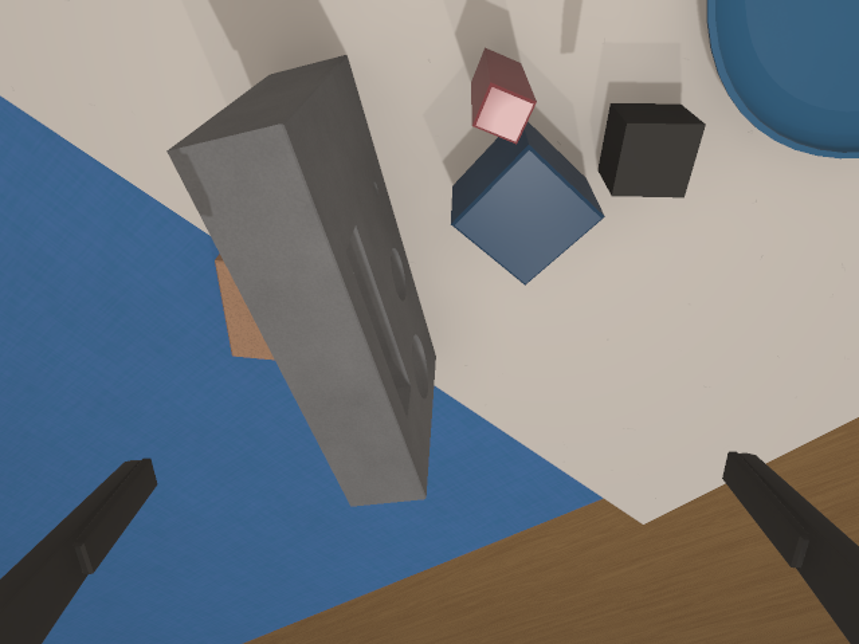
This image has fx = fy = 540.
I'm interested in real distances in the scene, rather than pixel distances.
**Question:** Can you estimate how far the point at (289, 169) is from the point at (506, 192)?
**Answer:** about 8.2 cm

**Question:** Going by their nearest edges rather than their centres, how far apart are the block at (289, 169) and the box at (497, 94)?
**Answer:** about 4.3 cm

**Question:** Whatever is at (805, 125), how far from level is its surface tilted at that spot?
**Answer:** about 23 degrees

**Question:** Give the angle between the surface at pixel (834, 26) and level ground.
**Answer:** about 0 degrees

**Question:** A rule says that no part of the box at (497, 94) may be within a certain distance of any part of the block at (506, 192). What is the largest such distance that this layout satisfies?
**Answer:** about 0.8 cm

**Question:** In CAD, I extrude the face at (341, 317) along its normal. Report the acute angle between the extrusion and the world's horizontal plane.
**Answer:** about 90 degrees

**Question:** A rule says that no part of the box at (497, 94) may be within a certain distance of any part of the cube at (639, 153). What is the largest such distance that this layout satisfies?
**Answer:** about 3.8 cm

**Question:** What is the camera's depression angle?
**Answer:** about 54 degrees

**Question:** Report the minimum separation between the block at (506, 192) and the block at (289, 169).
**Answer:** about 2.8 cm

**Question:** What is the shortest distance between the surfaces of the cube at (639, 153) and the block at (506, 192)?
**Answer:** about 0.5 cm

